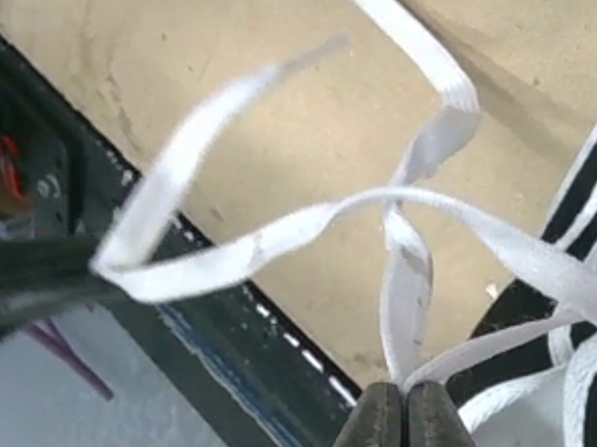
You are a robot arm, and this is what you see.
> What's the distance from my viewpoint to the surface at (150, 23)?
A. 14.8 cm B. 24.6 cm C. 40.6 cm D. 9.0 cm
C.
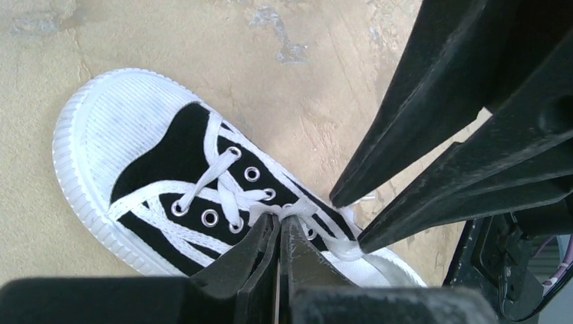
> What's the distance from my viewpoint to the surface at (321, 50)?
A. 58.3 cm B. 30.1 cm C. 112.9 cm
B.
